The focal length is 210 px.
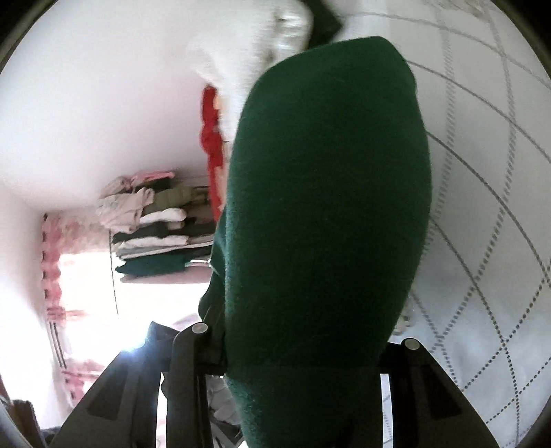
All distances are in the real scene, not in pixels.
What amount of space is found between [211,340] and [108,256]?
255.8 centimetres

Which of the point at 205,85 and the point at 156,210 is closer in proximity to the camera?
the point at 205,85

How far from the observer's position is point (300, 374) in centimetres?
6.2

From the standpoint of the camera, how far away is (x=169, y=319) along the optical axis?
72.69 inches

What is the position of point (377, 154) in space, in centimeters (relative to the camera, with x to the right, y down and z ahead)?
(3.6, -2.9, 6.6)

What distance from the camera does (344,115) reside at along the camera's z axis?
66mm

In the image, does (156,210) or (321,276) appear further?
(156,210)

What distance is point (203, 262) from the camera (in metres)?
1.849

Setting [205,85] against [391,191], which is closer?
[391,191]

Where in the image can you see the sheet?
(482, 241)

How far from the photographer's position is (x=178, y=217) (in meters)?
1.689

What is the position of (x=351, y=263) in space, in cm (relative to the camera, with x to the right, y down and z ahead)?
(2.4, 0.9, 6.5)

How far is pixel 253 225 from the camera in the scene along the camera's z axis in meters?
0.076

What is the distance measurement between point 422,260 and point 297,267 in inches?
6.66

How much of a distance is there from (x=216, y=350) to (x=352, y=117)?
0.107 meters

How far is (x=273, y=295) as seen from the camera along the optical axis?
70mm

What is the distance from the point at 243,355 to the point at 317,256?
48mm

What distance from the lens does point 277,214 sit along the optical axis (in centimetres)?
7.2
